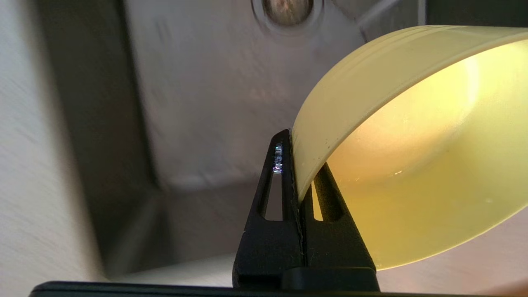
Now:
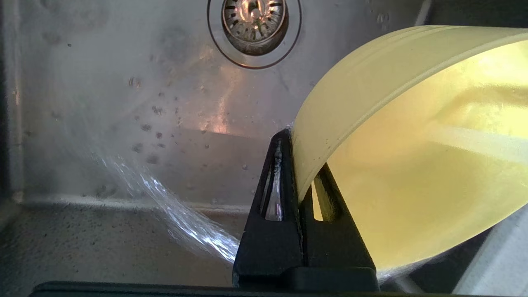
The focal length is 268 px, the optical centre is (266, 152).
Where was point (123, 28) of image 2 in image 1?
[194, 37]
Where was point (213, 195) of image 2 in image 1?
hidden
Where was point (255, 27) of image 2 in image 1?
[284, 5]
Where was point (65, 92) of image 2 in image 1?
[168, 94]
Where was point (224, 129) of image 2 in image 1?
[285, 94]
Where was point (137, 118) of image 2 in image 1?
[219, 101]
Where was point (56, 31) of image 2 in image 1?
[155, 53]
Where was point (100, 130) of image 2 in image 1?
[195, 118]
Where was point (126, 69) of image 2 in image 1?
[203, 66]
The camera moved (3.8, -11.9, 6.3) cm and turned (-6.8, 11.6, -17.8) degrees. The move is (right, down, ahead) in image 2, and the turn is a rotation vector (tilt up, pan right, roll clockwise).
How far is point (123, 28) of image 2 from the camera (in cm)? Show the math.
Same point in image 1: (194, 37)
Lens distortion: small
With the camera's turn undone = (194, 37) rotated by (6.8, -11.6, 17.8) degrees = (176, -40)
Parallax in y = -40 - 28 = -68 px
Pixels from centre = -40 - 152 = -192 px
Depth = (focal length × move down - pixels from centre × move ahead) / parallax = (268 × (-11.9) - (-192) × 6.3) / (-68) = (-3189.2 - (-1209.6)) / (-68) = -1979.6 / (-68) = 29.1 cm
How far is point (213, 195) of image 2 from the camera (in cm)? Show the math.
Same point in image 1: hidden, so can't triangulate
Depth ≈ 39.9 cm
